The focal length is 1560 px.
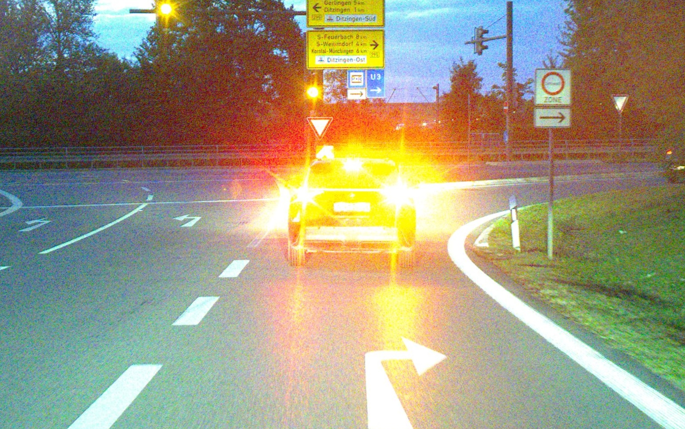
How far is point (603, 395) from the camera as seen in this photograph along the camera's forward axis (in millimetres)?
10940

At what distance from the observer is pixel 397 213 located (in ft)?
70.6

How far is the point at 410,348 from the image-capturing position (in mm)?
13812

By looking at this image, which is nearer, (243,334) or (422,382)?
(422,382)

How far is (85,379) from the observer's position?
38.0 ft

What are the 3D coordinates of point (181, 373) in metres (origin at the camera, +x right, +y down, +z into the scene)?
(-1.23, 1.21, 11.90)

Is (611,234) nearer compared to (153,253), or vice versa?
(153,253)

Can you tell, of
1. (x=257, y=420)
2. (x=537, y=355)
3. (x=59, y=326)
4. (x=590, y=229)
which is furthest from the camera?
(x=590, y=229)

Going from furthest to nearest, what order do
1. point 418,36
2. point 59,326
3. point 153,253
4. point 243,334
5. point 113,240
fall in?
point 418,36 > point 113,240 > point 153,253 > point 59,326 > point 243,334

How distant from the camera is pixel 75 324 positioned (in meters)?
15.6

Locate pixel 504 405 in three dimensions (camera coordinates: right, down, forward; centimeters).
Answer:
(108, 126, 1042)

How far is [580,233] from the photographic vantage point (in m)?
32.8

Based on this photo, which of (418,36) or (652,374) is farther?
(418,36)

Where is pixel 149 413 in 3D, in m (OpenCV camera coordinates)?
(-1.23, 1.26, 9.97)

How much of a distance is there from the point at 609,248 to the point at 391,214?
361 inches

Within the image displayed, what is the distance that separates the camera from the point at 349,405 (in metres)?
10.4

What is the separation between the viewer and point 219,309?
16830 millimetres

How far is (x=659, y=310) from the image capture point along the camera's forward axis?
745 inches

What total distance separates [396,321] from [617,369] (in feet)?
12.3

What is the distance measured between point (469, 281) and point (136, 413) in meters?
11.5

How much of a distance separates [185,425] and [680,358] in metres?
5.19

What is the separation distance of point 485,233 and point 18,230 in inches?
414

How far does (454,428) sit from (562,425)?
0.69 meters
